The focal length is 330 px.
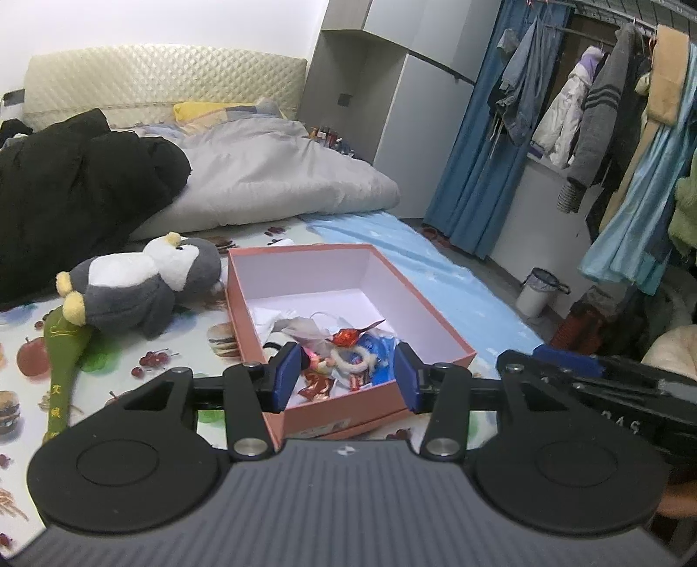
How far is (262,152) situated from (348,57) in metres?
1.382

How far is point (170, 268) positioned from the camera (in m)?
0.499

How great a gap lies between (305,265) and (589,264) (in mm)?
1085

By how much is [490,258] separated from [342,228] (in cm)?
183.8

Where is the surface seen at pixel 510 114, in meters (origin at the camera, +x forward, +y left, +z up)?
(1.237, -0.748, 0.736)

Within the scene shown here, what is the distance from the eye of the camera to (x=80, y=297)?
369mm

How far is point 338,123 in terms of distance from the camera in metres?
2.182

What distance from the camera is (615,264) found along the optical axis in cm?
92.2

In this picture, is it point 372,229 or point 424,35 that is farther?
point 424,35

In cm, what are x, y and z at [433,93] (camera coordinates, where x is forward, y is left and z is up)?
(190.8, -57.4, 121.2)

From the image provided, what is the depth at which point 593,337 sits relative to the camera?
1.281m

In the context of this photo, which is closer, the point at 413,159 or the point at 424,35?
the point at 424,35

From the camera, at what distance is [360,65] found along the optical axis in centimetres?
196.8

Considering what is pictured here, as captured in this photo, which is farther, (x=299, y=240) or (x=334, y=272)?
(x=299, y=240)

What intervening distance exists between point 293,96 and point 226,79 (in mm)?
460

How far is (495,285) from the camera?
2172mm

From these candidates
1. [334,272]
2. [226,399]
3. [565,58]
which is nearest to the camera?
[226,399]

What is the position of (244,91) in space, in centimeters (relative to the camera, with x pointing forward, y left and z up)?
(168.3, 62.8, 110.2)

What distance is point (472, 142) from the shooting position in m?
2.213

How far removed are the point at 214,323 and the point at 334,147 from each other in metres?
1.784

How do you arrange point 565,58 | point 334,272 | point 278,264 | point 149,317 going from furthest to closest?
point 565,58 → point 334,272 → point 278,264 → point 149,317

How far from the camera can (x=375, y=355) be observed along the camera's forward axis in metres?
0.522

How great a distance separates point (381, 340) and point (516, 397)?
468mm
